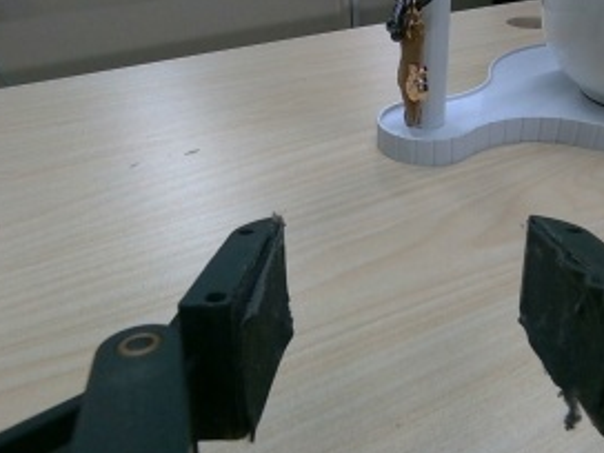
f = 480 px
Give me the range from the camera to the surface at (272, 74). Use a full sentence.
The distance between the lens and the surface at (272, 74) is 400mm.
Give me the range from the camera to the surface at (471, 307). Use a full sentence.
The distance between the lens and the surface at (471, 307) is 171mm.
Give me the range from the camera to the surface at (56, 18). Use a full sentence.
The distance between the lens and the surface at (56, 18) is 1371mm.
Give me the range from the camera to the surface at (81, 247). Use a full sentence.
The distance between the lens and the surface at (81, 247) is 228mm.
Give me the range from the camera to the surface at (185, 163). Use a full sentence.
The distance between the lens and the surface at (185, 163) is 284mm.
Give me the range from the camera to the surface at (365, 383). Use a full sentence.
The distance between the lens and the surface at (365, 383) is 152mm.
